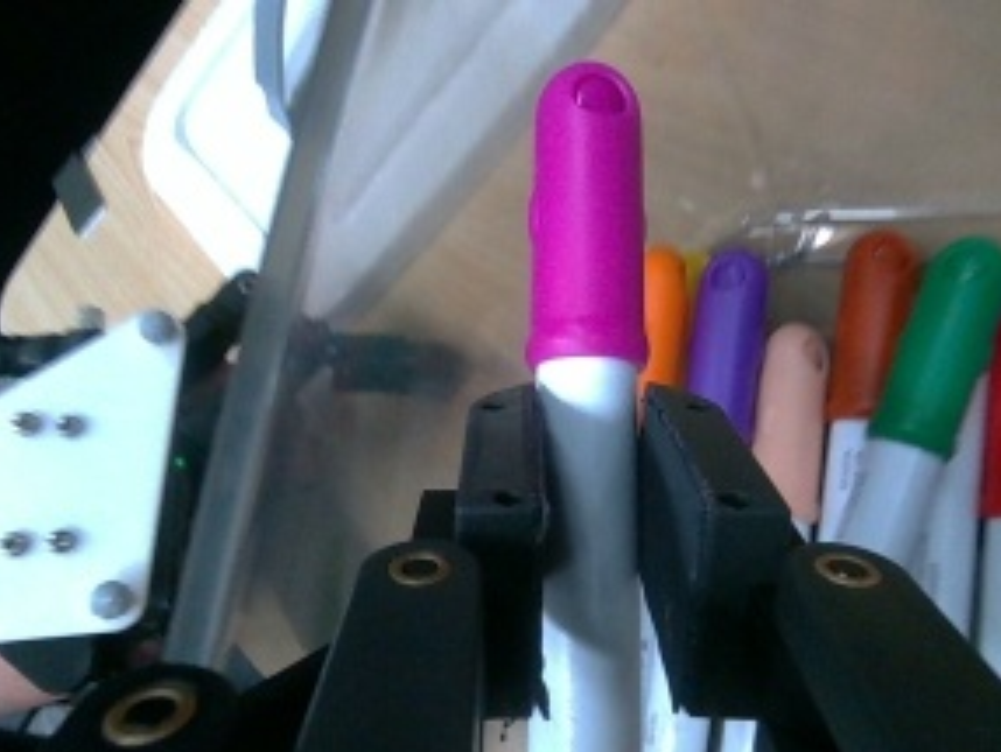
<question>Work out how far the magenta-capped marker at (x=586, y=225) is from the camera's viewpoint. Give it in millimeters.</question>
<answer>100</answer>
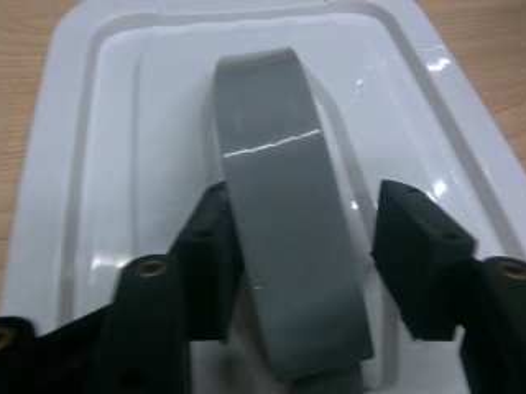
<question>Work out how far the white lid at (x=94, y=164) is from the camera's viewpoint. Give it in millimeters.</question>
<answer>130</answer>
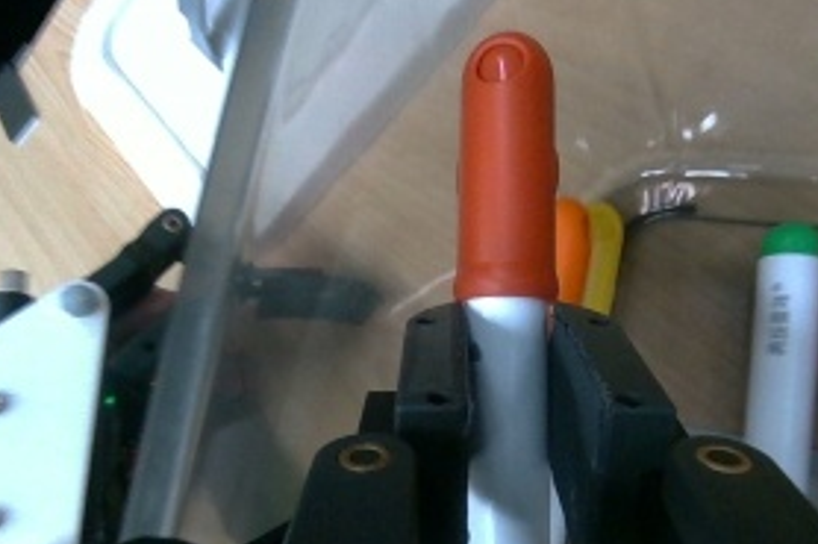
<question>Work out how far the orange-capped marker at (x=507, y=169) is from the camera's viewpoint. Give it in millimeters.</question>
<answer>112</answer>
